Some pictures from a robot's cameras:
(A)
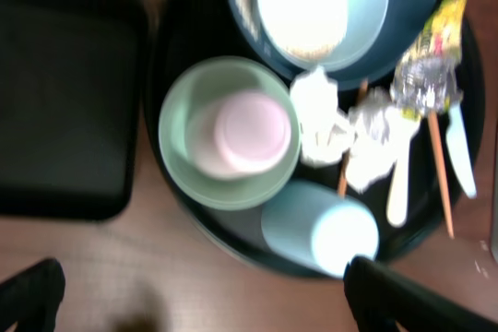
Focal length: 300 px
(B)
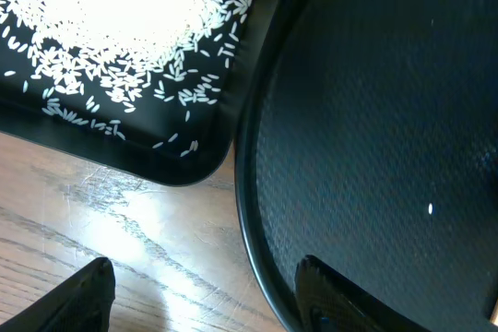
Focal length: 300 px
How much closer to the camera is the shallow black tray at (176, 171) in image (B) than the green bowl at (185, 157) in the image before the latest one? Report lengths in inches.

3.0 inches

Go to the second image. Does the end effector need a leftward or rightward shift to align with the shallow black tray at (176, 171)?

left

